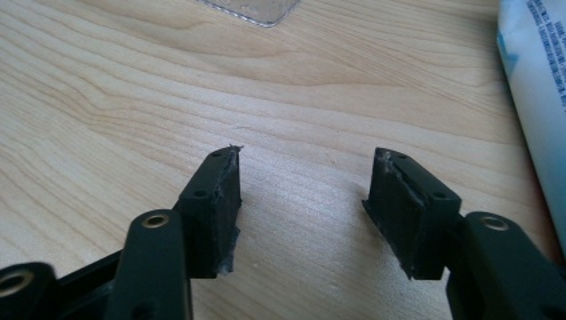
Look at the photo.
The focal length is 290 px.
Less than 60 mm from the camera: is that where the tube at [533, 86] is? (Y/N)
N
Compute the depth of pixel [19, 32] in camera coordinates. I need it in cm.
15.6
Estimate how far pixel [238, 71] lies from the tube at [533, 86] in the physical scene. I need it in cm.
12.6
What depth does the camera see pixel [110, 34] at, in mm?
156
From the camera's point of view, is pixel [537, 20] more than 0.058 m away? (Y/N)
Y
